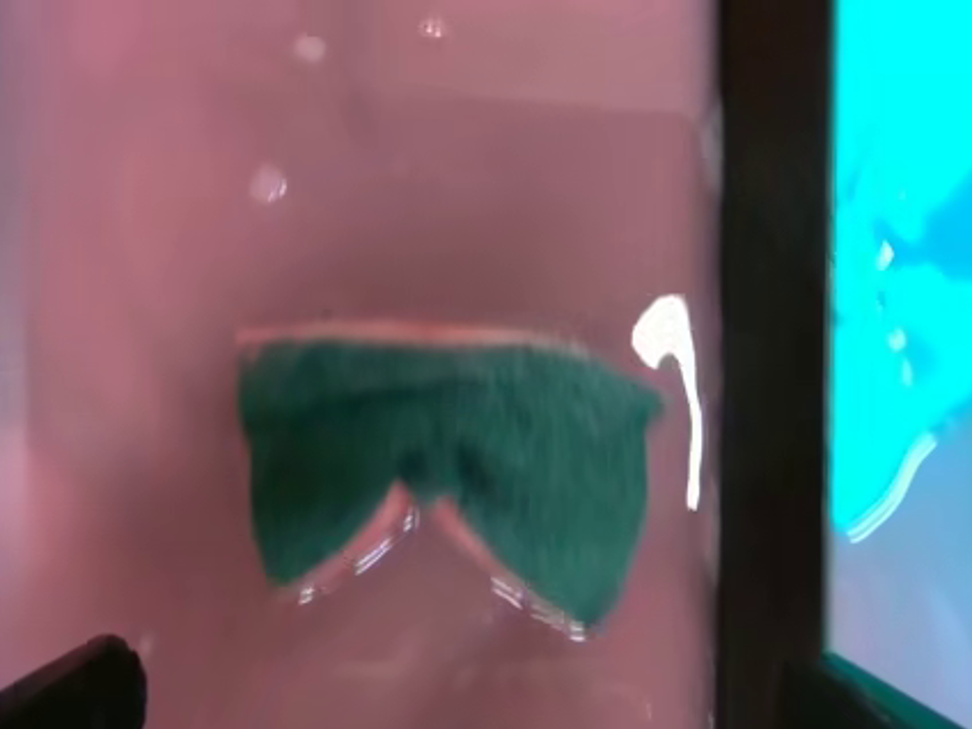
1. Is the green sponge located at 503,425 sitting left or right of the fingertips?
right
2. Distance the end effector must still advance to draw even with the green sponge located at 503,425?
7.6 cm
